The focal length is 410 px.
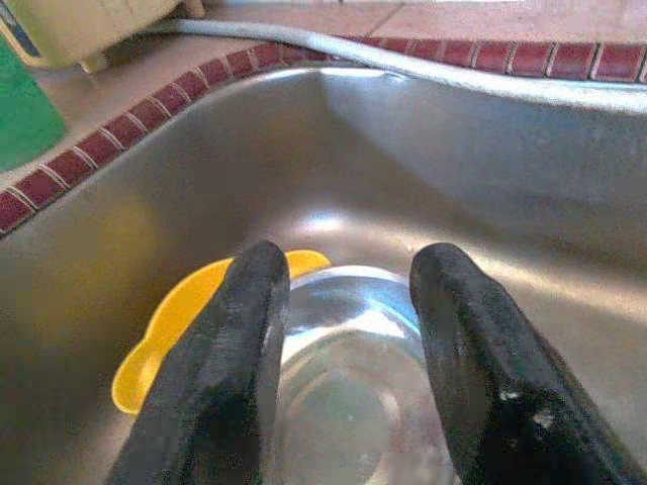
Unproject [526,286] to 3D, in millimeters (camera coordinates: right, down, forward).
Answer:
(135, 32, 266)

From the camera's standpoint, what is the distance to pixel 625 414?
0.713 ft

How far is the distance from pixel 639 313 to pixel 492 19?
194mm

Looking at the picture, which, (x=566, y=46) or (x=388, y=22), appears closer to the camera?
(x=566, y=46)

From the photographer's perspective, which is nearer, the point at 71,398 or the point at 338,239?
the point at 71,398

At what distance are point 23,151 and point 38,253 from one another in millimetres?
58

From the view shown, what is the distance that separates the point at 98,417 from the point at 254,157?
19.3cm

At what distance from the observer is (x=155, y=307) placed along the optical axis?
0.888ft

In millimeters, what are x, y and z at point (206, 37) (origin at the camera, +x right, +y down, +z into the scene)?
(-88, -152, 309)

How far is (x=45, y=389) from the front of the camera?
0.744ft

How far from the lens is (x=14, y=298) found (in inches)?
8.10

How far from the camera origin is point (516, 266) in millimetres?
271

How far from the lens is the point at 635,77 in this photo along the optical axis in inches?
7.02

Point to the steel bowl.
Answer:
(355,373)

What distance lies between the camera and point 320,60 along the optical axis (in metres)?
0.257

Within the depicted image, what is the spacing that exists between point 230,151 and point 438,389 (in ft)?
0.778

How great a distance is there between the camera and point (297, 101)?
272 mm
